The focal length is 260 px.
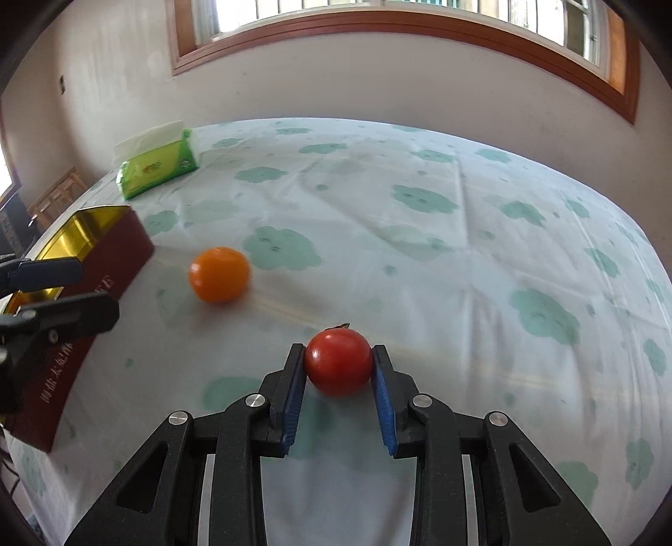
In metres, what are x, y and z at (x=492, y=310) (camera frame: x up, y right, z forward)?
(-0.016, 0.100, 0.144)

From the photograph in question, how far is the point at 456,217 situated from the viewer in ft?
0.685

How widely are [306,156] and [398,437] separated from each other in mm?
325

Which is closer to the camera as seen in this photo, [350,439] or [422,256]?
[350,439]

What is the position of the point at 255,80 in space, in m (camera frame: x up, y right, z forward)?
(0.640, -0.255, 0.593)

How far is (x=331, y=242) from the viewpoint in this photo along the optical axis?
190mm

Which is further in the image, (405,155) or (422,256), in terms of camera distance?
(405,155)

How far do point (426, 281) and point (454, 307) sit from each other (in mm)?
26

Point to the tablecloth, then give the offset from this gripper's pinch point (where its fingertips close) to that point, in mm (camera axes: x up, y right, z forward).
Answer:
(462, 252), offset (61, 94, 50)

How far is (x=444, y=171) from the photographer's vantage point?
0.272 meters

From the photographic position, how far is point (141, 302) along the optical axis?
0.159 meters

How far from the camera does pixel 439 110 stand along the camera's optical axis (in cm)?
50.8

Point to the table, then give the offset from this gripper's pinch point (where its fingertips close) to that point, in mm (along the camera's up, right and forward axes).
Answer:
(448,280), offset (39, 73, 33)

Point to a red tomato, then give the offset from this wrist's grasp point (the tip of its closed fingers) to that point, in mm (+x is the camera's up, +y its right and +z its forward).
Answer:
(338,361), offset (5, 0, -28)

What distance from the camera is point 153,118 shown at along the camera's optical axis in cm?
79.5

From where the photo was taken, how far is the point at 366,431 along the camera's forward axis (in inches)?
4.16

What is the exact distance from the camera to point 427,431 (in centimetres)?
6.4

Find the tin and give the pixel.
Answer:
(105, 248)

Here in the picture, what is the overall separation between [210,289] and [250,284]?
3.2 centimetres

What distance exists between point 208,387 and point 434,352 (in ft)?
0.410
